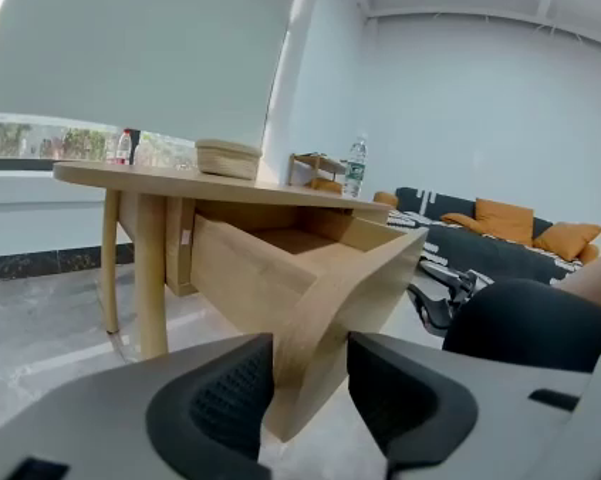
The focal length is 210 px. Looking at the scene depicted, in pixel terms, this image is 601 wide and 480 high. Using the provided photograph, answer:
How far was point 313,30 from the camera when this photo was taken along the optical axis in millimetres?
1364

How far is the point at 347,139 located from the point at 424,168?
0.937 m

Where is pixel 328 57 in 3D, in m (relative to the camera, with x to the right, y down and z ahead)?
(0.256, -1.730, 1.643)

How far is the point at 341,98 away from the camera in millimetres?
2016

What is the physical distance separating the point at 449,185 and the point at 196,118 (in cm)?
232.6

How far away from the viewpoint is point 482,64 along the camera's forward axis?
57.56 inches

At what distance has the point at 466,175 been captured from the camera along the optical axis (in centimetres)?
180.0

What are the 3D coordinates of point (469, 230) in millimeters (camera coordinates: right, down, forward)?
(1354, -60, 1456)

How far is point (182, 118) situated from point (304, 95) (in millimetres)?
991

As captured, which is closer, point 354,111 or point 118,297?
point 118,297

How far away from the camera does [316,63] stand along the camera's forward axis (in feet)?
5.026

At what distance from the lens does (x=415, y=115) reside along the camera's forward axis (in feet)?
6.485

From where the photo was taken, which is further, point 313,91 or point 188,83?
point 313,91

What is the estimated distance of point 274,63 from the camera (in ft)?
4.829

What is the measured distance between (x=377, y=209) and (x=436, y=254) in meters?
1.162

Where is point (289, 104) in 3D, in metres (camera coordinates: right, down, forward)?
(-0.096, -1.060, 1.507)

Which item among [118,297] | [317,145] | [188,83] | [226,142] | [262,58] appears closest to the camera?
[226,142]

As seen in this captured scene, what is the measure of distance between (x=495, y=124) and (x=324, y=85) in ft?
5.893

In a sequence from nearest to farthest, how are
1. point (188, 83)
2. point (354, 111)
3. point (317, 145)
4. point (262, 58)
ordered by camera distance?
point (188, 83), point (262, 58), point (317, 145), point (354, 111)

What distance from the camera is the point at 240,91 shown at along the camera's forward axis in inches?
52.76

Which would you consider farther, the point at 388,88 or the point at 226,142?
the point at 388,88

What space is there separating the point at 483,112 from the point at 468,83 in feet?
1.263

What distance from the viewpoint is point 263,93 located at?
4.927 feet
